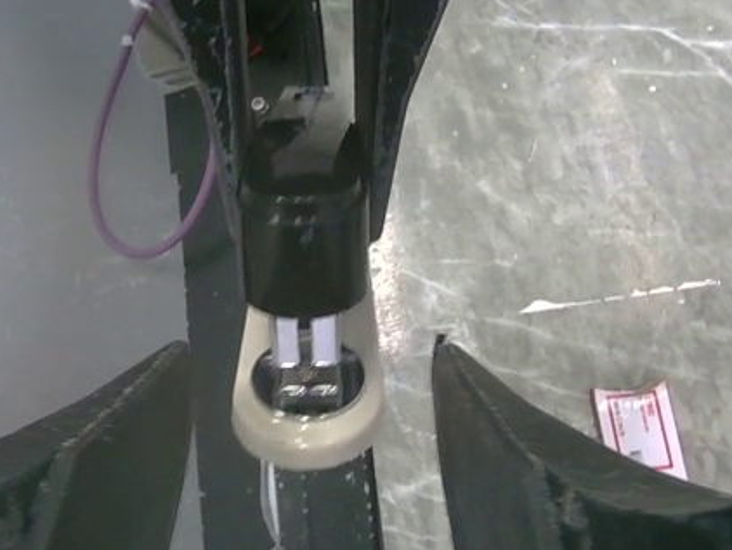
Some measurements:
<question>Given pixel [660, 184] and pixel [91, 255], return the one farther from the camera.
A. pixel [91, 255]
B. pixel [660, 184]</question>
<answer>A.</answer>
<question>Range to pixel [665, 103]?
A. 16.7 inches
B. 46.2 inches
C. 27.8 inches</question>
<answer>A.</answer>
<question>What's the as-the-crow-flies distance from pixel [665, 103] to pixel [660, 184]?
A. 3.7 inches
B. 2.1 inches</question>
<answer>B.</answer>
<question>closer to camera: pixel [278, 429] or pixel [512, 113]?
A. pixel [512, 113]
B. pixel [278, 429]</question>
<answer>B.</answer>
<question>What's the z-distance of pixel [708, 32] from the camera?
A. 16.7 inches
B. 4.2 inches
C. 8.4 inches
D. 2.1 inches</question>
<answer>A.</answer>
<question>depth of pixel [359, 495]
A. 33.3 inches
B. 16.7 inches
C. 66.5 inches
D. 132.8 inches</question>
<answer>B.</answer>
